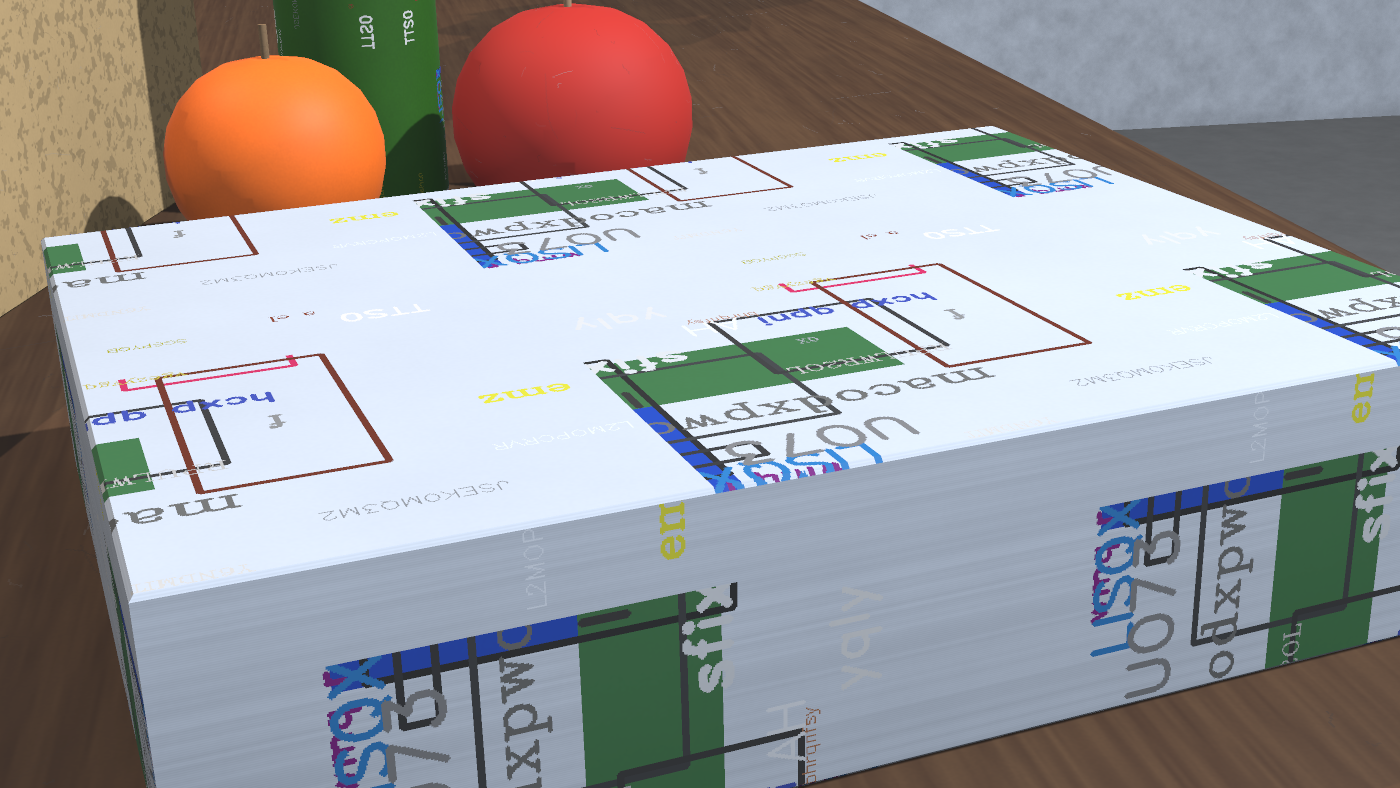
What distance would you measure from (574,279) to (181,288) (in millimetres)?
77

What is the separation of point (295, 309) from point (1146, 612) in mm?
164

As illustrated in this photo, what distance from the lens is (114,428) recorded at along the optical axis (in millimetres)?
287

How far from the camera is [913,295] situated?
34.1 cm

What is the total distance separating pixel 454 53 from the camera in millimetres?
904

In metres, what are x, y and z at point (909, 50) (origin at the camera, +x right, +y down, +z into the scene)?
(0.102, -0.167, 0.881)

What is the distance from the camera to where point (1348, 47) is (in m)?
4.205

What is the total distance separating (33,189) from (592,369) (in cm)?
29.3

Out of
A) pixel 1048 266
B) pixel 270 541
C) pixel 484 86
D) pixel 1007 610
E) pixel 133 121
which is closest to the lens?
pixel 270 541

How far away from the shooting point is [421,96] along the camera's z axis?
601 mm

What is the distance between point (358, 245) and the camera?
383 millimetres

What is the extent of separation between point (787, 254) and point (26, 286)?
10.59 inches

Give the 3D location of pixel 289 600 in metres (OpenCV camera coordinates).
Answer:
(-0.054, 0.027, 0.240)

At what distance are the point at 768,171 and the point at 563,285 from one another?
0.323ft

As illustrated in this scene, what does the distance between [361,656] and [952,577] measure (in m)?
0.092

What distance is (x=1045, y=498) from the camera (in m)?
0.282

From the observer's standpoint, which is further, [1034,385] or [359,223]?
[359,223]

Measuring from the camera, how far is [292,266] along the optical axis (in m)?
0.369

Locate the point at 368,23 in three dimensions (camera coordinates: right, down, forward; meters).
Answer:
(-0.106, -0.119, 0.582)

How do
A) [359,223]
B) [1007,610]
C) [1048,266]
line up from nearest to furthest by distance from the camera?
[1007,610], [1048,266], [359,223]

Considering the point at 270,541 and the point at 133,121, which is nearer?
the point at 270,541

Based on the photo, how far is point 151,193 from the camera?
24.21 inches
